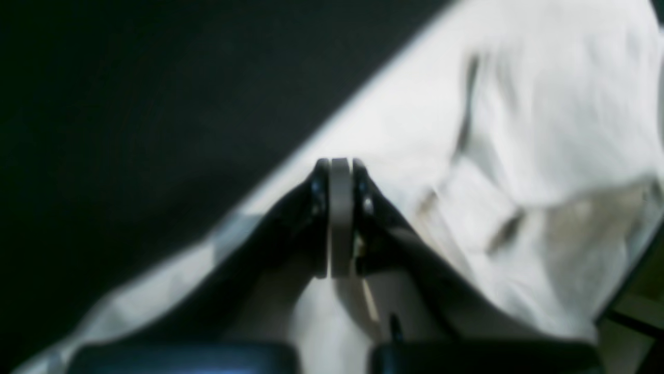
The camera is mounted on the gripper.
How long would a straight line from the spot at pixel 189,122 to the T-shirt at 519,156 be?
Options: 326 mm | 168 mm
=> 168 mm
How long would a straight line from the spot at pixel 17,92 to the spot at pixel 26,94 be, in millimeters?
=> 3 mm
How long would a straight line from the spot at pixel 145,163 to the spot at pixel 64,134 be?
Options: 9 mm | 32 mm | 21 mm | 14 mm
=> 32 mm
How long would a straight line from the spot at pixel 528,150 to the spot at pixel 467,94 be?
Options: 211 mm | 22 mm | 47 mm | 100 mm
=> 47 mm
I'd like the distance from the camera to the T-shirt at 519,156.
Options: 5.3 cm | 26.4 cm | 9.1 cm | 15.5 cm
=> 15.5 cm
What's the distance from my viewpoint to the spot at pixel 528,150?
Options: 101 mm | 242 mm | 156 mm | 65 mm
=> 156 mm
